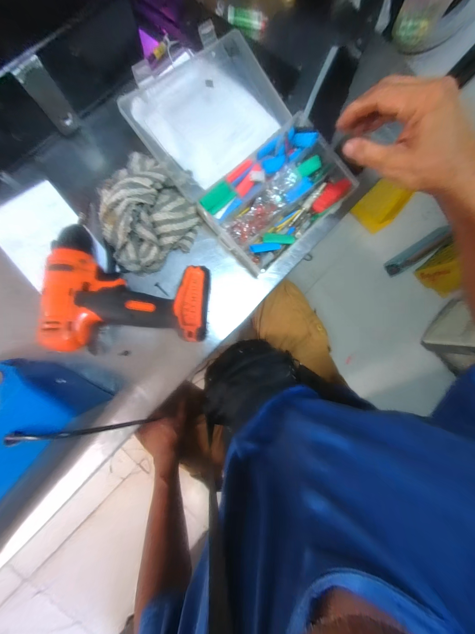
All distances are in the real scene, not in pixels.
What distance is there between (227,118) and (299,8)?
251mm

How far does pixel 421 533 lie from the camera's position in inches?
5.64

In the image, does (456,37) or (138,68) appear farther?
(456,37)

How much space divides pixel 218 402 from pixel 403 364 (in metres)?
1.153

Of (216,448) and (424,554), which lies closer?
(424,554)

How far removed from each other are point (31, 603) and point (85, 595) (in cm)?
20.3

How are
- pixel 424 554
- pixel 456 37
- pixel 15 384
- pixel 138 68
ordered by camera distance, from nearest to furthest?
pixel 424 554 → pixel 15 384 → pixel 138 68 → pixel 456 37

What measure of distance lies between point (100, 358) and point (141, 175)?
0.239m

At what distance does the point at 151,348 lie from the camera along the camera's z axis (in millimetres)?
296

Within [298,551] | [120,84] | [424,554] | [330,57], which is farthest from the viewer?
[330,57]

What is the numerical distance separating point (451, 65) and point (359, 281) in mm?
899

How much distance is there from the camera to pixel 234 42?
0.929 ft

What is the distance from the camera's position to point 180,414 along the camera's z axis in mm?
471

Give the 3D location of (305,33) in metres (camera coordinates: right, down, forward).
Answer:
(0.106, -0.443, 0.337)

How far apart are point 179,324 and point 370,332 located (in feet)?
4.052

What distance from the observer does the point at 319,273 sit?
1155 millimetres

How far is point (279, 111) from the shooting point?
303 millimetres

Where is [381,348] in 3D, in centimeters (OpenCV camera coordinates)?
(77.3, 17.0, 115.8)

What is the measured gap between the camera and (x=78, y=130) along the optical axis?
0.963 ft

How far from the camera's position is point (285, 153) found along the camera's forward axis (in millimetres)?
301

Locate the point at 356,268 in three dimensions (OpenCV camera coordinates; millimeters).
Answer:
(639, -259, 1157)

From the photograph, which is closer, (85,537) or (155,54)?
(155,54)

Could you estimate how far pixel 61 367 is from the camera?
26.2 cm
